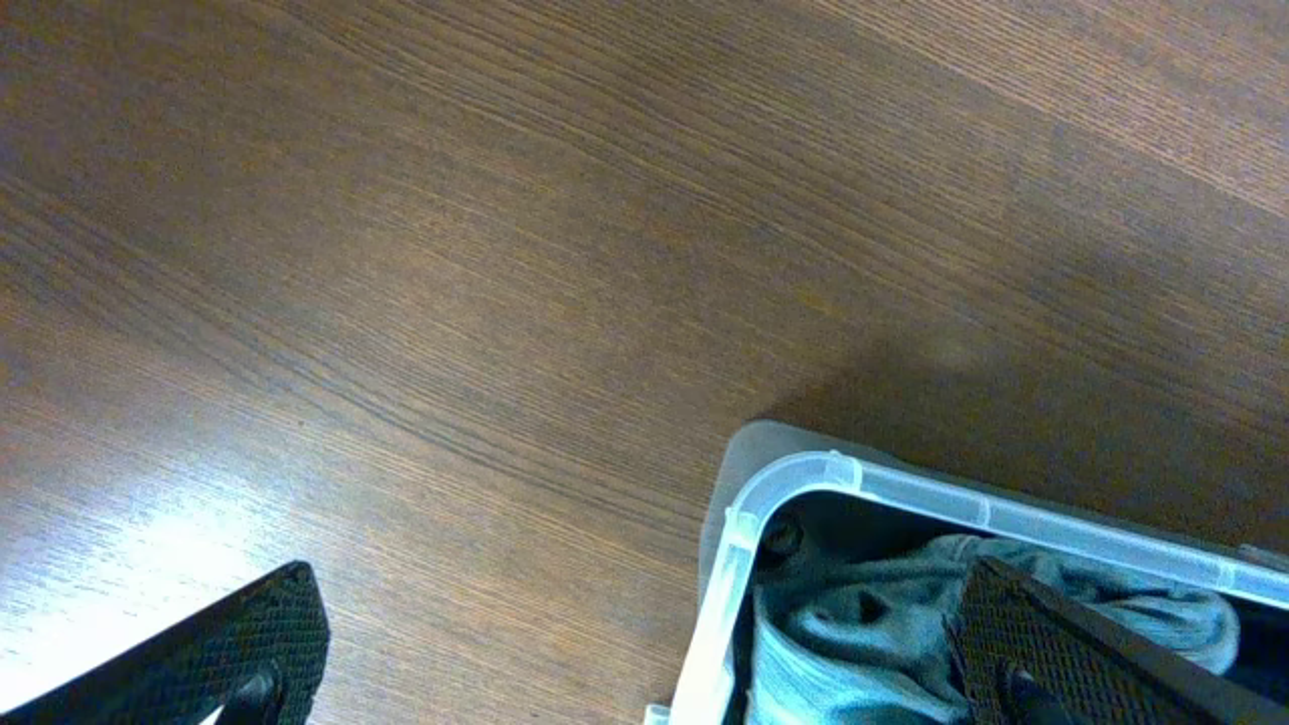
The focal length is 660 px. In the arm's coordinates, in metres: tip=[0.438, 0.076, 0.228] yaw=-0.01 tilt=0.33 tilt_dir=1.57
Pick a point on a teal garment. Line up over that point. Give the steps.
Teal garment: pixel (848, 627)
Going straight down, the gripper lands at: (645, 371)
Gap right in the image ≈ 0.070 m
Gap up in the image ≈ -0.069 m
Image right, in the arm's axes = (cos(yaw), sin(yaw)) = (cos(-0.01), sin(-0.01)) = (1.000, -0.010)
Image up, in the arm's axes = (-sin(yaw), cos(yaw)) = (0.010, 1.000)
Move = gap right × image right + gap up × image up = 0.070 × (1.000, -0.010) + (-0.069) × (0.010, 1.000) = (0.069, -0.070) m
Target = tip + move = (0.438, 0.076) + (0.069, -0.070) = (0.507, 0.006) m
Distance to move = √(0.069² + (-0.070)²) = 0.098 m
Lined up before the move (within 0.02 m)? 0.098 ≥ 0.02, so no
